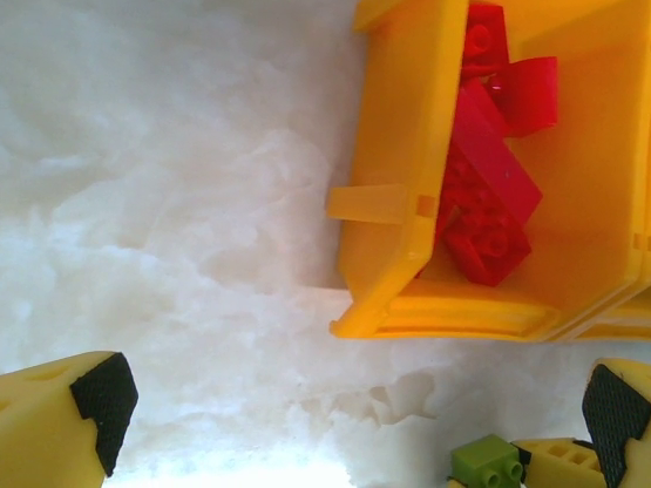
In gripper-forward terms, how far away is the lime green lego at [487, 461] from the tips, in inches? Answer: 3.6 inches
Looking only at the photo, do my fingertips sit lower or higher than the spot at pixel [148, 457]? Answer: Higher
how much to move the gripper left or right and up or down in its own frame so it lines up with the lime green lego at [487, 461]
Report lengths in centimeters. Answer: Right by 6.9 centimeters; down by 15.3 centimeters
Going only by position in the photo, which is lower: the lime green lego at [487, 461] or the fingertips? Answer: The lime green lego at [487, 461]
